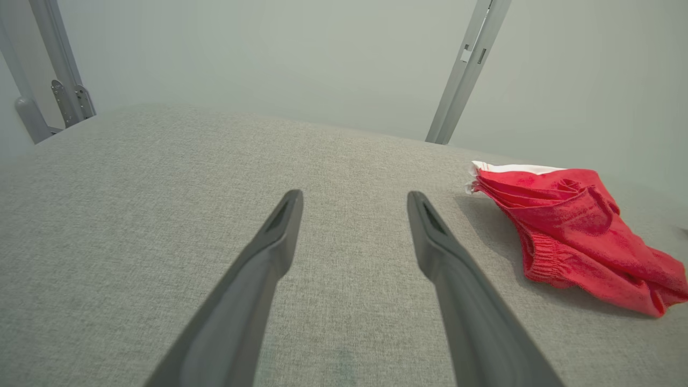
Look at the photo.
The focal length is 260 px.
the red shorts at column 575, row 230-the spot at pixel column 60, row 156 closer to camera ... red shorts at column 575, row 230
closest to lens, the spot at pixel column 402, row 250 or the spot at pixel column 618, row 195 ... spot at pixel column 402, row 250
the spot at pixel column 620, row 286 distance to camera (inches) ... 7.7
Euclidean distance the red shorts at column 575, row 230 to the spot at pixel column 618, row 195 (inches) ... 12.8
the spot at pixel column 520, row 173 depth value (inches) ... 10.5
